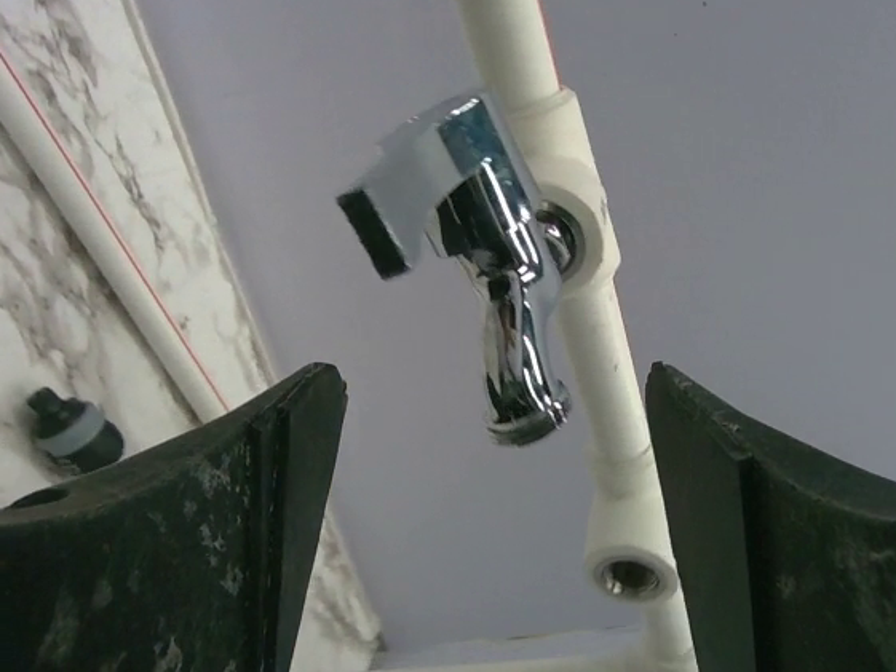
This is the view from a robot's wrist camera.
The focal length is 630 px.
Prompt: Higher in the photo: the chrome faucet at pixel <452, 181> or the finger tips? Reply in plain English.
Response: In the photo, the chrome faucet at pixel <452, 181> appears higher than the finger tips.

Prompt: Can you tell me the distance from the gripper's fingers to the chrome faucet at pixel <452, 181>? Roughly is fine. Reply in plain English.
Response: The chrome faucet at pixel <452, 181> is 5 cm away.

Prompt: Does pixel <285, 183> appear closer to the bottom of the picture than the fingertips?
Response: No.

